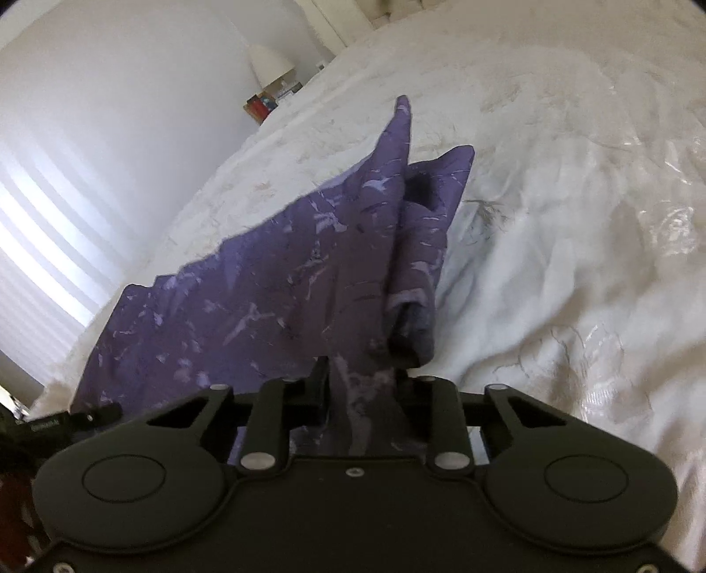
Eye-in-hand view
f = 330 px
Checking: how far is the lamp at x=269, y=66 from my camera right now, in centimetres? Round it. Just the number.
126
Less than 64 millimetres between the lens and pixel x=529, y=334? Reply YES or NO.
NO
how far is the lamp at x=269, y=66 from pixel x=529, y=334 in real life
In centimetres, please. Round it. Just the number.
164
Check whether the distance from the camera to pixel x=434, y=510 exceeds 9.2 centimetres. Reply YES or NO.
NO
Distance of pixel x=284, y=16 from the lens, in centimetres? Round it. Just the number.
109
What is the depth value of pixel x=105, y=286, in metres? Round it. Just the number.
1.15
